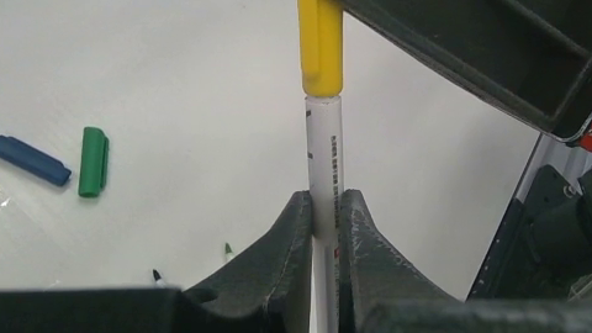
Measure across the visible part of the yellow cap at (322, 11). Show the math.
Actual span ≈ 1.1 cm
Endpoints: (297, 11), (341, 11)
Apparent span = 341 - 297 = 44 px
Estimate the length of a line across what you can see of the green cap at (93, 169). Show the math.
Actual span ≈ 4.3 cm
Endpoints: (91, 198), (97, 127)
Apparent span = √((97 - 91)² + (198 - 127)²) = 71 px
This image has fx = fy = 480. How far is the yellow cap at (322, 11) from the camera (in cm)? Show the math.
Distance from the camera = focal length × actual span / apparent span = 480 × 1.1 / 44 = 12.0 cm
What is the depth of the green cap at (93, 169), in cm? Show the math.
Distance from the camera = focal length × actual span / apparent span = 480 × 4.3 / 71 = 29.1 cm
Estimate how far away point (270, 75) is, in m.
0.388
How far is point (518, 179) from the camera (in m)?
0.493
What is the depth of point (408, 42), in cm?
12.3
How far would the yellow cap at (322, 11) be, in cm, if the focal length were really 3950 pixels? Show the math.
Distance from the camera = focal length × actual span / apparent span = 3950 × 1.1 / 44 = 98.8 cm
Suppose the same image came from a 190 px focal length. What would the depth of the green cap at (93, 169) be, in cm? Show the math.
Distance from the camera = focal length × actual span / apparent span = 190 × 4.3 / 71 = 11.5 cm
